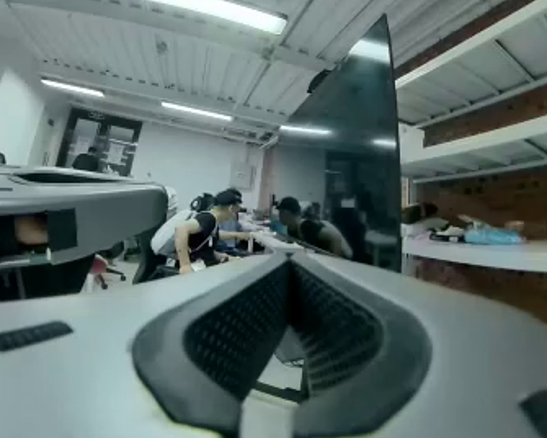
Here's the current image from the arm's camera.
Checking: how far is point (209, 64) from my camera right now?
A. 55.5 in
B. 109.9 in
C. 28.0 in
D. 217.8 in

B

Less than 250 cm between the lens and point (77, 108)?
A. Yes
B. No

B

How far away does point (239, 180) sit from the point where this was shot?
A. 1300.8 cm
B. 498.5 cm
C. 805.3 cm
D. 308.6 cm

B

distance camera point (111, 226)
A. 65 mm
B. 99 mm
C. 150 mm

B

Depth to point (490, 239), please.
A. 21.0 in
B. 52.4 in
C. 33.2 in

C

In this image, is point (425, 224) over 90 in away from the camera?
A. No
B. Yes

A

